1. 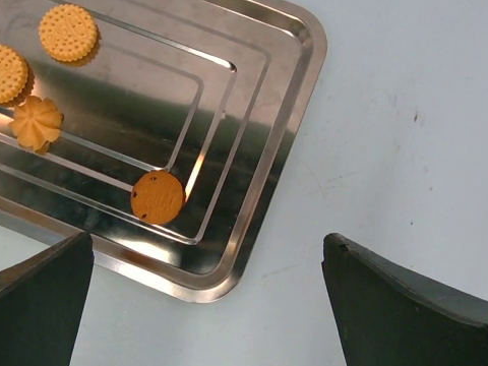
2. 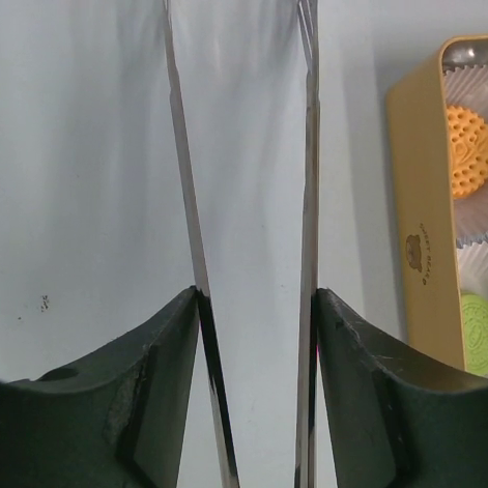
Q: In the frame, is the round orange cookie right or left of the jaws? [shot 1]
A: left
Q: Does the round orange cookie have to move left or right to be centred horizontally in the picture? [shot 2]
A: left
